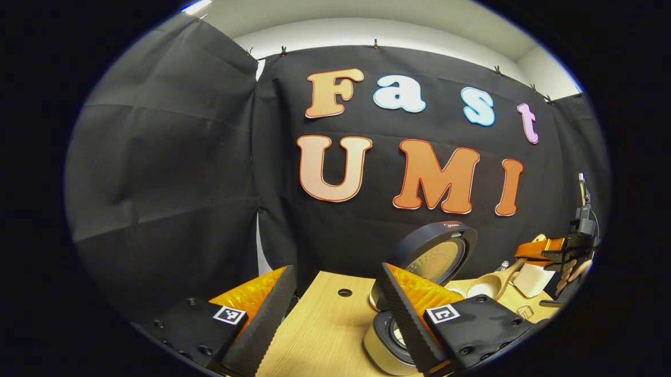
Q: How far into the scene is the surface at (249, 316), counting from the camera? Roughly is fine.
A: 7 centimeters
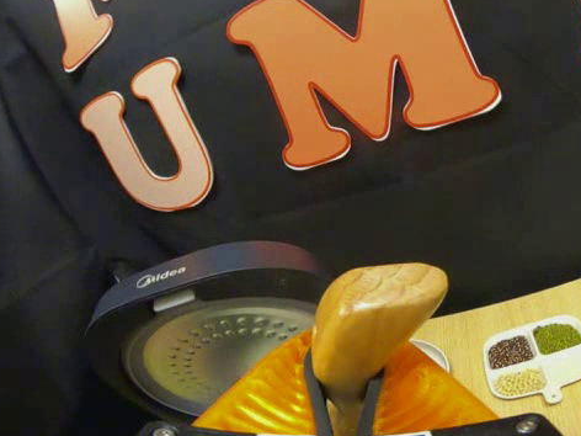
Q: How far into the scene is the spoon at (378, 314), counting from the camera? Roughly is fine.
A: 10 centimeters
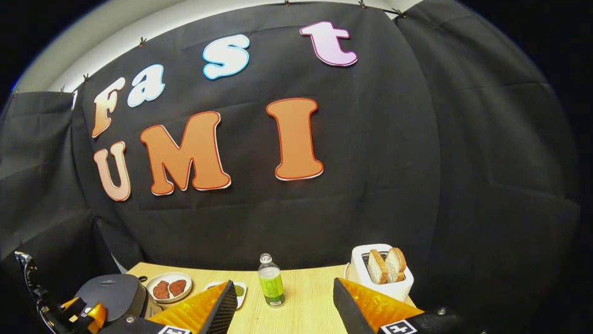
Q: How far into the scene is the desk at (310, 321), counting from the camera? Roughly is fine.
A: 36 centimeters
